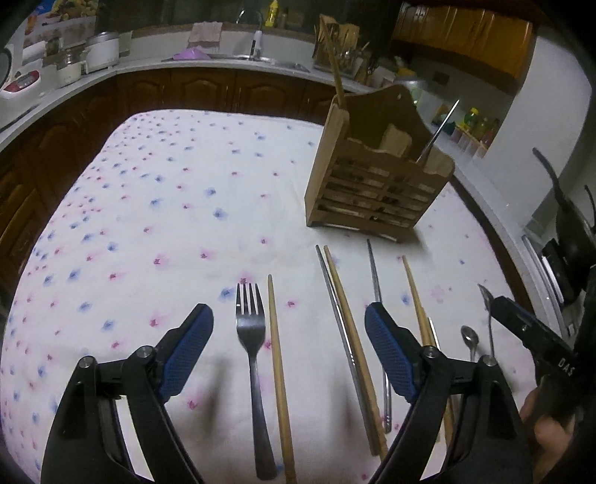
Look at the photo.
If I'm looking through this camera, how far away is point column 430, row 110 in centimetres? Number only. 86.1
Tell me the distance between the camera and point column 363, row 281. (in centimetres) Number only. 23.6
how far is point column 430, row 110 from point column 294, row 427 in real life
(in centimetres) Number only. 132.5
